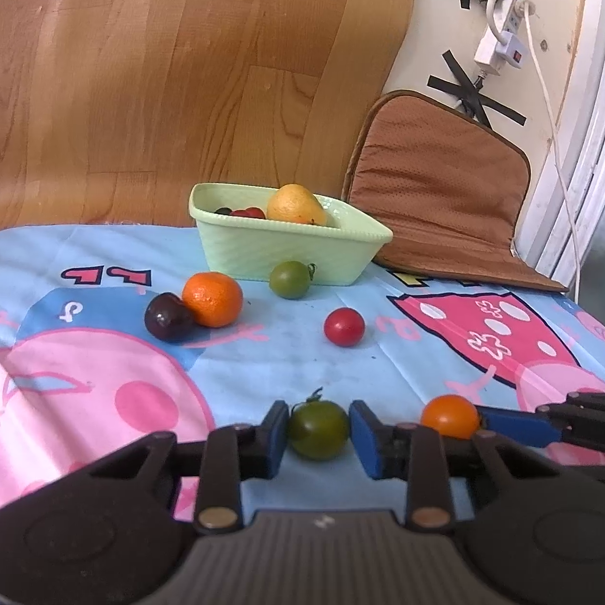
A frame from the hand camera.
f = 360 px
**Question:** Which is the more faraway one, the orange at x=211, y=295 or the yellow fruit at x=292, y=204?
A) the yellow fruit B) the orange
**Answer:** A

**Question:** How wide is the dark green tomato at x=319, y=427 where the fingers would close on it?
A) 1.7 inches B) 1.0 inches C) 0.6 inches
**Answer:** B

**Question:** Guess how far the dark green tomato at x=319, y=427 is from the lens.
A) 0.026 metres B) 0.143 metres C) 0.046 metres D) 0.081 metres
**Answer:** B

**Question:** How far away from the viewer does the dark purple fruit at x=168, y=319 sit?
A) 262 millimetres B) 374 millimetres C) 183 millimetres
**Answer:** C

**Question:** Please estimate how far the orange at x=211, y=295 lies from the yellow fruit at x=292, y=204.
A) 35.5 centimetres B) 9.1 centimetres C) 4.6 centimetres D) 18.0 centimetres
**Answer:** D

